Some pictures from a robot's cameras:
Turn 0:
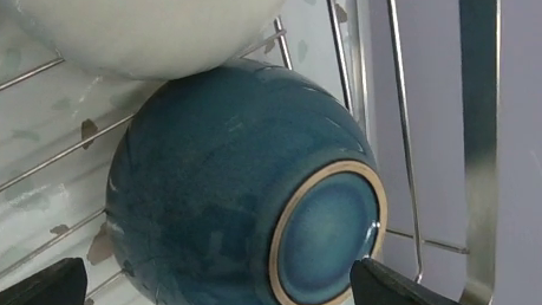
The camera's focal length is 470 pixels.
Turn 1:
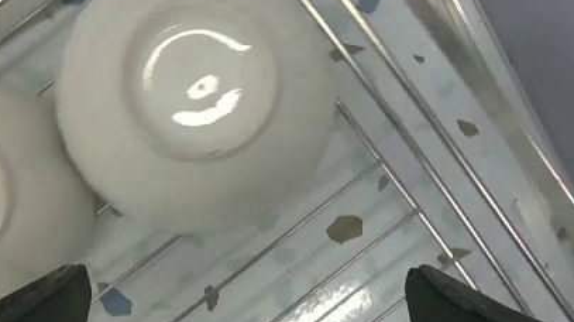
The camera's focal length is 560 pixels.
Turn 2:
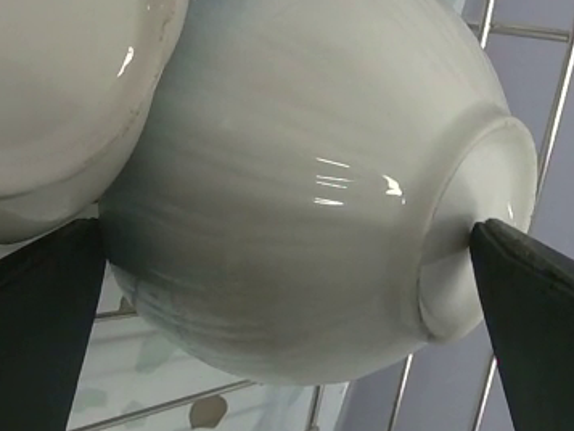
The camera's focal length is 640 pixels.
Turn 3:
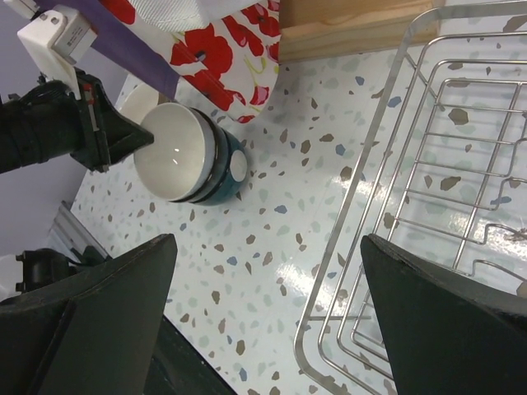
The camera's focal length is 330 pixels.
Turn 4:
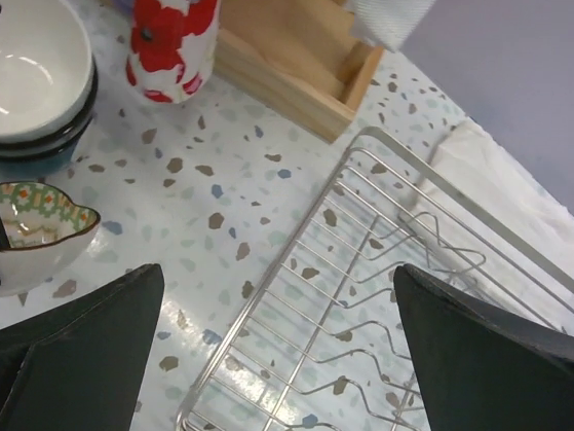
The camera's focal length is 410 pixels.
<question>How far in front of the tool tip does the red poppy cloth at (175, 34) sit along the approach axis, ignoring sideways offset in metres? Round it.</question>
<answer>0.20</answer>
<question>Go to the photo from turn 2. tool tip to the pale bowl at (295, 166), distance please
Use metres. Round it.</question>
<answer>0.04</answer>
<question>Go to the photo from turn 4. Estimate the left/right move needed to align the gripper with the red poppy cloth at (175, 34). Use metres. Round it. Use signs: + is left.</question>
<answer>0.07</answer>
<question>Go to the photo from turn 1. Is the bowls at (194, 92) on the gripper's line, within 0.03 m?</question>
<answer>yes</answer>
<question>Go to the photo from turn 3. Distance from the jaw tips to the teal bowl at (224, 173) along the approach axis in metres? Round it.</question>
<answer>0.21</answer>
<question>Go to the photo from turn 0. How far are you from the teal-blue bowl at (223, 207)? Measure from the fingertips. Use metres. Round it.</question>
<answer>0.02</answer>
